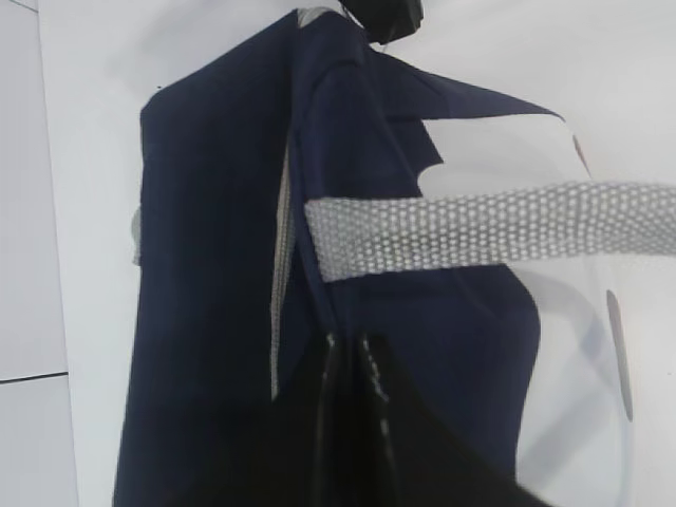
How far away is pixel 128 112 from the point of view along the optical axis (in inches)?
15.51

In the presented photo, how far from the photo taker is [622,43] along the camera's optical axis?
0.21 metres

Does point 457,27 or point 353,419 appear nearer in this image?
point 353,419

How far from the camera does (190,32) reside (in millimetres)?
362

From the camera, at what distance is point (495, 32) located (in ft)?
0.78

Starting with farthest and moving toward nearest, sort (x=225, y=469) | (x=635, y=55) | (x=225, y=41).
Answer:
1. (x=225, y=41)
2. (x=635, y=55)
3. (x=225, y=469)

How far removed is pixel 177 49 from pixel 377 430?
35.4 cm

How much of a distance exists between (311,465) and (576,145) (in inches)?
7.50

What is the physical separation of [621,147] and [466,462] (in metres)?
0.18

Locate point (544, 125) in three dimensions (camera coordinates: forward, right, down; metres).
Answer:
(0.222, 0.086, -0.048)

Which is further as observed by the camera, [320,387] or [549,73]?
[549,73]

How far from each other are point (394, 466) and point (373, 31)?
0.813ft

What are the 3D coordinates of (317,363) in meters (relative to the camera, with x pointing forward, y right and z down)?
(0.100, -0.005, 0.024)

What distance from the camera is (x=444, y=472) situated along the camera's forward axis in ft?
0.22

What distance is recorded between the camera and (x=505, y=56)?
0.23m

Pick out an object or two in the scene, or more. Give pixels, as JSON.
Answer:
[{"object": "handle", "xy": [486, 226]}, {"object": "grey zipper tape", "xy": [280, 275]}]

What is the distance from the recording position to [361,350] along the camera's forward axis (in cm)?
10.7

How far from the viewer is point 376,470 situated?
70 millimetres
